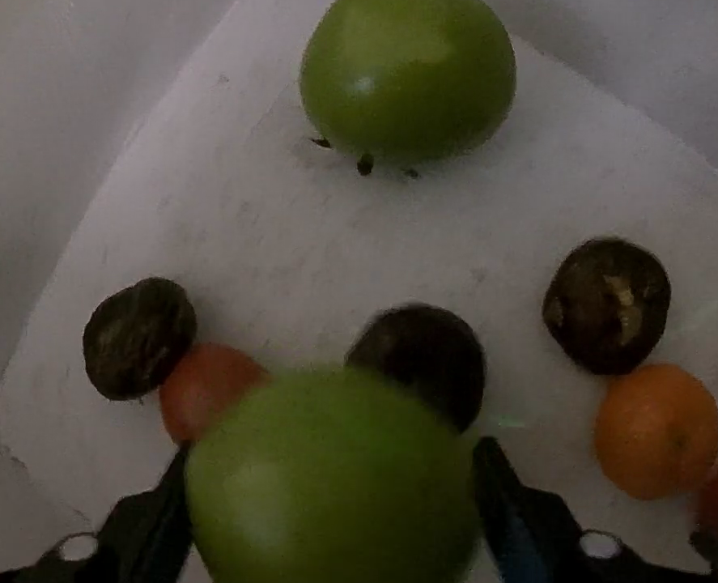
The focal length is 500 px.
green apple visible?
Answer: yes
